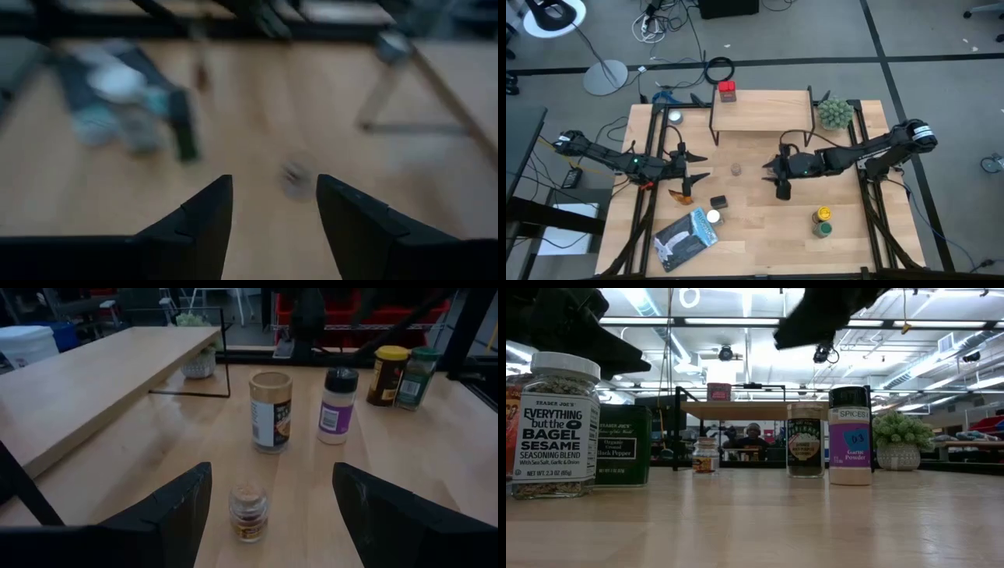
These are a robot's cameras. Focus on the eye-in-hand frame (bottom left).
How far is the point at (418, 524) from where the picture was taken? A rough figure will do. around 6 cm
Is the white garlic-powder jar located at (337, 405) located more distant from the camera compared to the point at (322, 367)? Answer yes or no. no
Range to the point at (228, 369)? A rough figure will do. around 68 cm
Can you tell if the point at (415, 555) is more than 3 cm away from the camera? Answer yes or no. yes
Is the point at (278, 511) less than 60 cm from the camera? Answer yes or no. yes
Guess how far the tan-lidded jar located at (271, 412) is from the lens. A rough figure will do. around 34 cm
